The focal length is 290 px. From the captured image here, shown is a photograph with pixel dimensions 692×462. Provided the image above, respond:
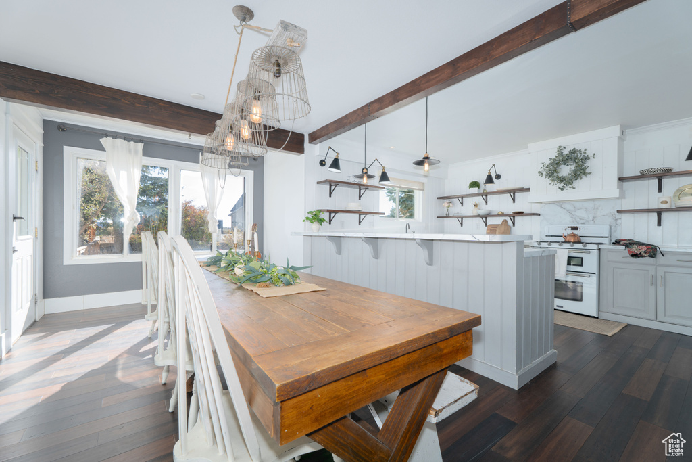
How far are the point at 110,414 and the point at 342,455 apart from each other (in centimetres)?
170

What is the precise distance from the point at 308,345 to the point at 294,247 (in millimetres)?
3683

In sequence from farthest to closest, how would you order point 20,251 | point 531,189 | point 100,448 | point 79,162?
point 531,189 → point 79,162 → point 20,251 → point 100,448

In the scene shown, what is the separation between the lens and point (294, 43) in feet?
5.17

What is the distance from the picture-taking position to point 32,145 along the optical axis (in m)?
3.36

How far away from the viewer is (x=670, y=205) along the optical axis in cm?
365

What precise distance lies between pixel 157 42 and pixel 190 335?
2.47 metres

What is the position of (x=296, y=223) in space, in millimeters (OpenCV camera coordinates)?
(-760, -114, 4473)

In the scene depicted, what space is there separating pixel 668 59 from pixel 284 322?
3.61 meters

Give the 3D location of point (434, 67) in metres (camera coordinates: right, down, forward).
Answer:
(0.79, -1.45, 2.59)

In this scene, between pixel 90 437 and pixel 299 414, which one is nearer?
pixel 299 414

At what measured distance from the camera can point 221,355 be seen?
68 cm

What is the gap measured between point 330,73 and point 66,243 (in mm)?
4051

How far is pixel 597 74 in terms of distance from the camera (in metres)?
2.64

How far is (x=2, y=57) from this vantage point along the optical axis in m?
2.50

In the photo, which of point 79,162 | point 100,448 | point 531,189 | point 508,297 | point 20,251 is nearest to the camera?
point 100,448

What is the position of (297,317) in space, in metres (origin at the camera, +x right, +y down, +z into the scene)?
(-0.19, 0.34, 1.14)

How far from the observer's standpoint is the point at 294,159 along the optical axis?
4.57m

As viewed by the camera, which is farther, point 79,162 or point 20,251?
point 79,162

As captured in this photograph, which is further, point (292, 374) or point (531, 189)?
point (531, 189)

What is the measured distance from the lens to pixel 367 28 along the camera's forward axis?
2.09 metres

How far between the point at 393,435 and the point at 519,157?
5479mm

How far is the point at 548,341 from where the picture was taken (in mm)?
2398
